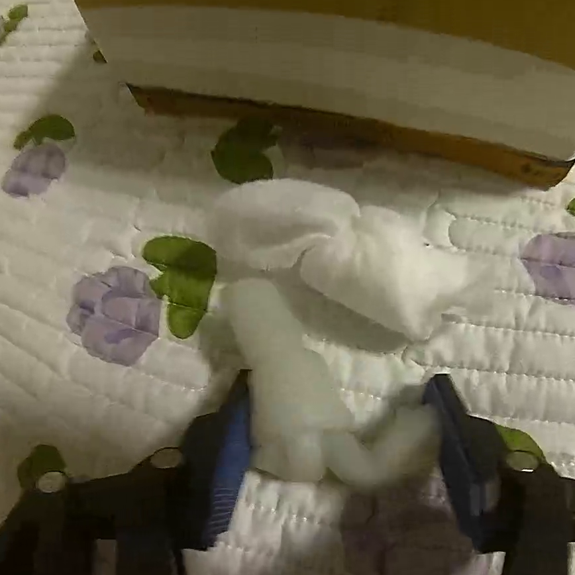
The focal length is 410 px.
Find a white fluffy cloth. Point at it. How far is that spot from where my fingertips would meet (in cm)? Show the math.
Where the fingertips would meet: pixel (347, 388), depth ≈ 12.9 cm
White fluffy cloth: pixel (368, 257), depth ≈ 11.3 cm
Ahead = object depth − fingertip depth = 11.3 − 12.9 = -1.6 cm
Right of the fingertips ≈ 0.6 cm
Down from the fingertips ≈ -4.2 cm
Total distance = √(ahead² + right² + down²) = √((-1.6)² + 0.6² + (-4.2)²) = 4.5 cm
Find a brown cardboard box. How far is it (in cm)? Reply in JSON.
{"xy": [464, 0], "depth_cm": 8.7}
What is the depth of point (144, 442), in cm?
11.8
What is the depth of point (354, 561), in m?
0.097
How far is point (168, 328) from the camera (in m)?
0.137
